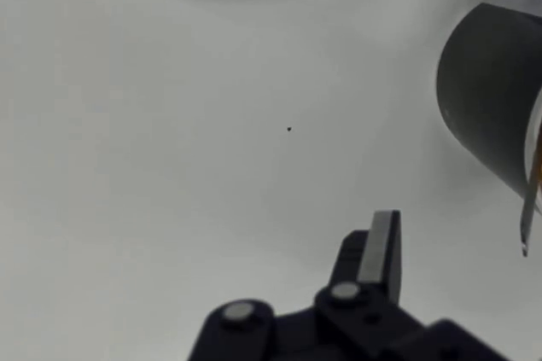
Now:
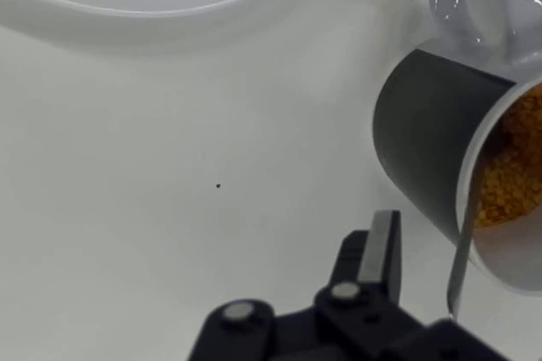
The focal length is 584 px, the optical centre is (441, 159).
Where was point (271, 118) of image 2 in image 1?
[340, 65]
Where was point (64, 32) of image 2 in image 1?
out of view
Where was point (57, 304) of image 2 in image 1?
[140, 230]
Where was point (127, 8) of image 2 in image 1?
out of view
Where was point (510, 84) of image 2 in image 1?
out of view
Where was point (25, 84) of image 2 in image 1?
[119, 21]
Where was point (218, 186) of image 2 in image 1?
[289, 129]
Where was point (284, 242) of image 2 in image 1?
[347, 187]
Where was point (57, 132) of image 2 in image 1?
[146, 68]
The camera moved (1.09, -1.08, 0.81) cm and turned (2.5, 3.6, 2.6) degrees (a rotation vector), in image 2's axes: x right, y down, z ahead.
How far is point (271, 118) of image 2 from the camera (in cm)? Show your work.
Same point in image 1: (340, 65)
Lens distortion: small
Corrected for the turn = (340, 65) rotated by (-2.5, -3.6, -2.6) degrees = (299, 95)
Parallax in x = 299 − 271 = 28 px
Pixels from centre = 299 − 441 = -142 px
Depth = (focal length × move right − pixels from centre × move ahead) ÷ parallax = (584 × 1.09 − (-142) × 0.81) ÷ 28 = (636.56 − (-115.02)) ÷ 28 = 751.58 ÷ 28 = 26.8 cm
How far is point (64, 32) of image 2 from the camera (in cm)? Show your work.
Same point in image 1: out of view, so can't triangulate
Depth ≈ 21.9 cm
